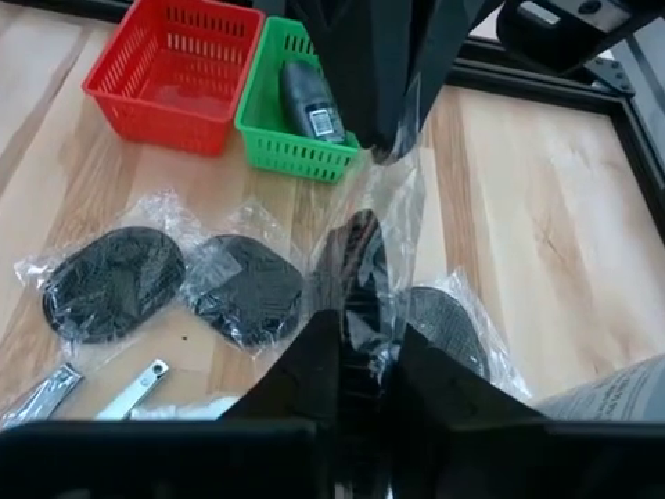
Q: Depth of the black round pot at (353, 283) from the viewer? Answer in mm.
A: 90 mm
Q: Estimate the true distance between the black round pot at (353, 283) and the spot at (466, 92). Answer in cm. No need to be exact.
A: 48 cm
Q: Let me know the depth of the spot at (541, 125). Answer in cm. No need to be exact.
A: 50 cm
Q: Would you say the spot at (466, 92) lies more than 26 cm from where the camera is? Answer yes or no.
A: yes
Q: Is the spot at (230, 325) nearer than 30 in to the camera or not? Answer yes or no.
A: yes
